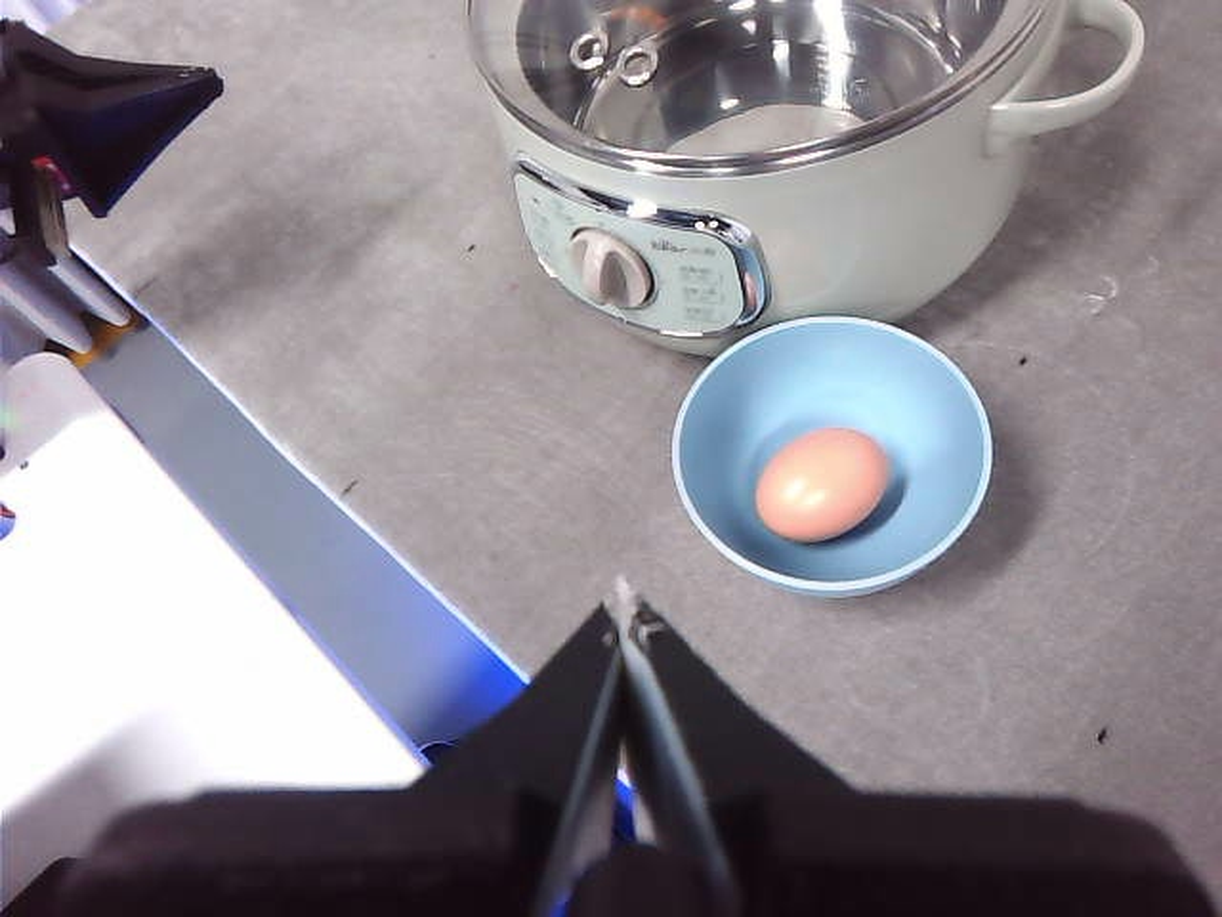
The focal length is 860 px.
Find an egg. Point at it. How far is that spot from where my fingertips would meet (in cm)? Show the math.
Where the fingertips would meet: pixel (625, 622), depth: about 13.4 cm
Egg: pixel (821, 484), depth: about 34.1 cm
Forward = object depth - fingertip depth = 34.1 - 13.4 = 20.7 cm
Right of the fingertips: about 7.8 cm
Down from the fingertips: about -1.5 cm
Total distance = sqrt(forward^2 + right^2 + down^2) = sqrt(20.7^2 + 7.8^2 + (-1.5)^2) = 22.2 cm
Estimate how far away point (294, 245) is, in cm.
52.0
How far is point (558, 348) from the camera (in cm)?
44.7
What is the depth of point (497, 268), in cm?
48.2
